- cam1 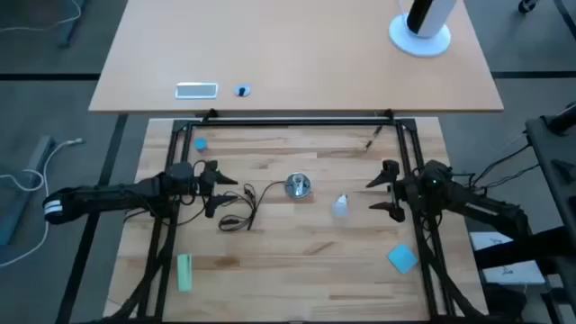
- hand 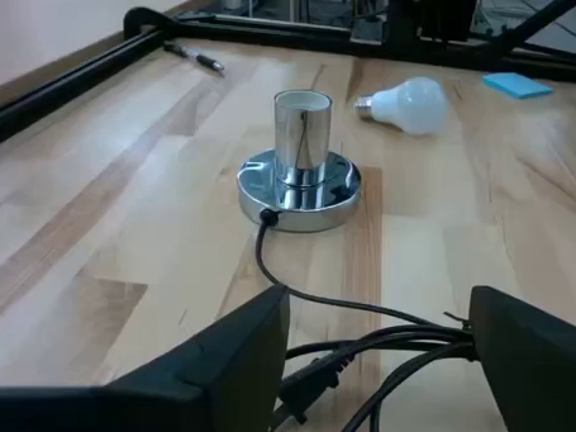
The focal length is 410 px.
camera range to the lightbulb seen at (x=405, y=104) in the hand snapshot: 41.3 centimeters.
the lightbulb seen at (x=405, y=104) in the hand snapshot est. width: 5.2 centimeters.
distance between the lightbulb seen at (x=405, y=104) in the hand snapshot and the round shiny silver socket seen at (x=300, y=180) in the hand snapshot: 17.4 centimeters.
